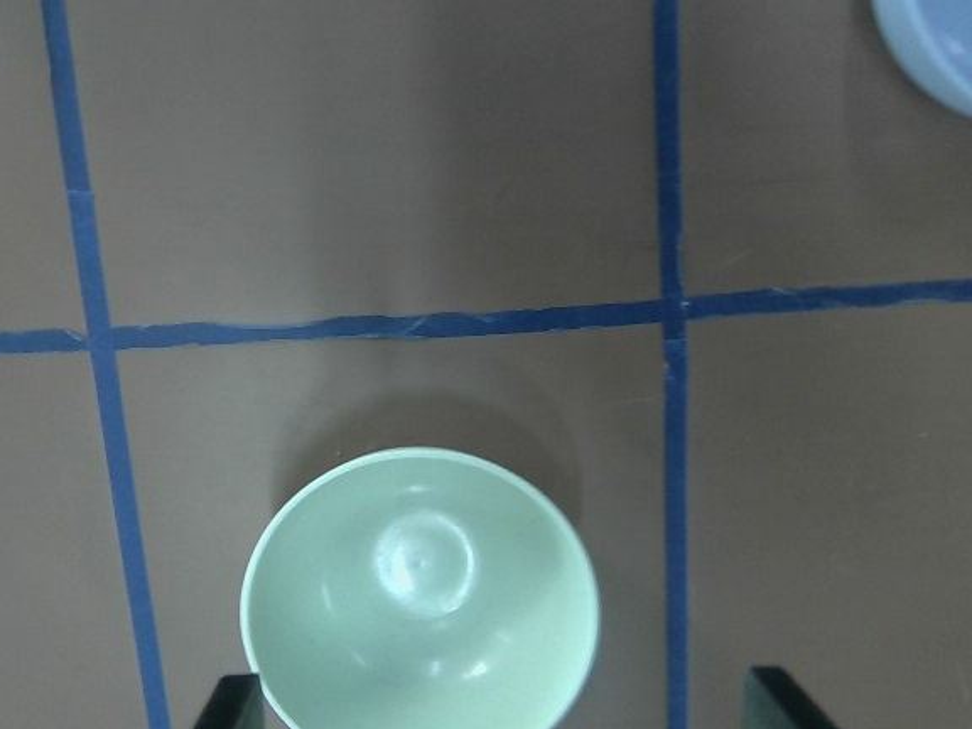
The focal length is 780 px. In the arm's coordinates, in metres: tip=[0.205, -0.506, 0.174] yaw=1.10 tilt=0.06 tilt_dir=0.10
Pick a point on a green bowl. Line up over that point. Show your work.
Green bowl: at (419, 594)
Going straight down, the gripper lands at: (458, 488)
Offset right in the image ≈ -0.016 m
Offset up in the image ≈ -0.052 m
Image right, in the arm's axes = (cos(yaw), sin(yaw)) = (cos(1.10), sin(1.10)) = (0.454, 0.891)
Image up, in the arm's axes = (-sin(yaw), cos(yaw)) = (-0.891, 0.454)
Move = offset right × image right + offset up × image up = -0.016 × (0.454, 0.891) + (-0.052) × (-0.891, 0.454) = (0.039, -0.038) m
Goal = tip + move = (0.205, -0.506) + (0.039, -0.038) = (0.244, -0.544) m
Distance to move = √(0.039² + (-0.038)²) = 0.054 m
Already lined up (within 0.02 m)? 0.054 ≥ 0.02, so no
